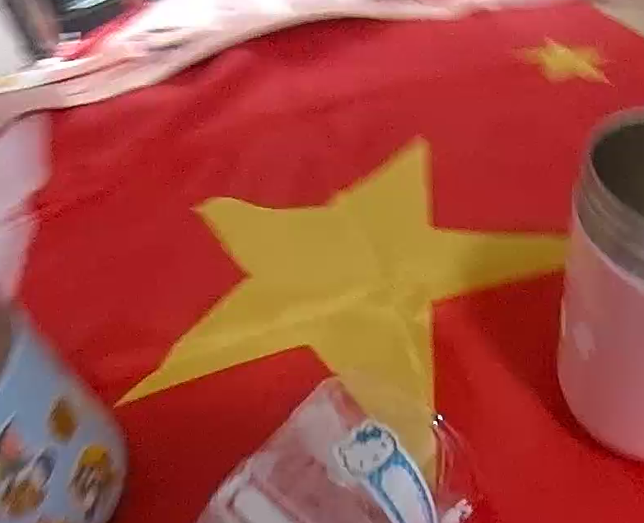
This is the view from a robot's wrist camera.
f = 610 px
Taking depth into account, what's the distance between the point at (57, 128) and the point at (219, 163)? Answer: 23.9 centimeters.
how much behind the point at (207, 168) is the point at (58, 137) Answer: 11.5 centimeters.
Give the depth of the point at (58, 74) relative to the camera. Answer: 64.4 centimeters.
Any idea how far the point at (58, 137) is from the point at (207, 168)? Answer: 21.6 centimeters.
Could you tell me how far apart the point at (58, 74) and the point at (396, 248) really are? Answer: 50.8 centimeters.
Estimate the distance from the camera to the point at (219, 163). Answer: 44.5 centimeters.
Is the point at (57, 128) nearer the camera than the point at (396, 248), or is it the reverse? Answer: The point at (396, 248).
